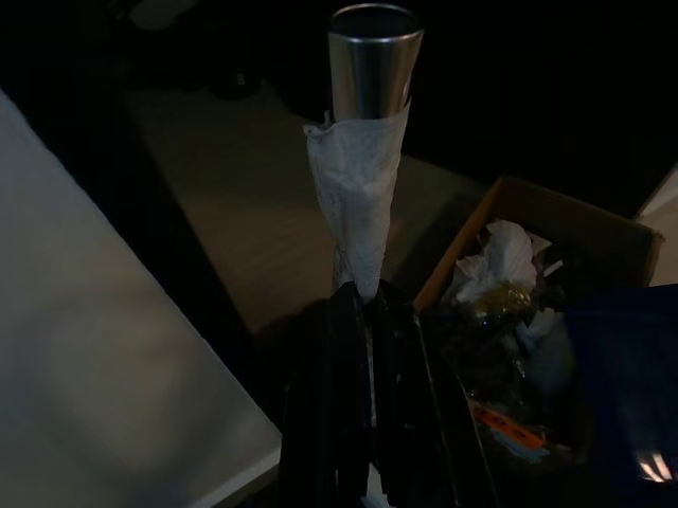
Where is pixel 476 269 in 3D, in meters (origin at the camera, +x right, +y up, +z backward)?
(0.218, -0.021, -0.672)

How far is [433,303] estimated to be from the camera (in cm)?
68.7

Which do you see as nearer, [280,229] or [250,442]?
[250,442]

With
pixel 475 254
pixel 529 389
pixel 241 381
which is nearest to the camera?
pixel 241 381

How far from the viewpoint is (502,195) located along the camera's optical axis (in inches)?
28.76

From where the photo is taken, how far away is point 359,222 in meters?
0.08

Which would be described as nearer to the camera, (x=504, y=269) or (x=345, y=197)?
(x=345, y=197)

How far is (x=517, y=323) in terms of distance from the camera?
0.60 m

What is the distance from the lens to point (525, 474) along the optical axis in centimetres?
58.6

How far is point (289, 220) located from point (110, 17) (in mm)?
689

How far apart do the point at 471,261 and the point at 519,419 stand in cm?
24.5

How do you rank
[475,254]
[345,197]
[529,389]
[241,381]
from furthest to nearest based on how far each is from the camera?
[475,254], [529,389], [241,381], [345,197]

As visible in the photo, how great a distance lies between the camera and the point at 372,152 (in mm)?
71

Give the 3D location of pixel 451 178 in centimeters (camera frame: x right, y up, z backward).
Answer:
(24.1, 16.6, -90.1)

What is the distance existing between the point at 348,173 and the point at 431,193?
2.748 ft

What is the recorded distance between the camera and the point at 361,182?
0.07 metres

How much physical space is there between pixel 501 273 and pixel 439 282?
0.312ft

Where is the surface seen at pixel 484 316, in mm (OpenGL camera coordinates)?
(216, -91, -626)

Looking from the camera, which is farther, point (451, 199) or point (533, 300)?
point (451, 199)

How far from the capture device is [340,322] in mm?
79

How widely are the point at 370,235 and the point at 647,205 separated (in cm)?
86.0

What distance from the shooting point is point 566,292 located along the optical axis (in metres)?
0.67
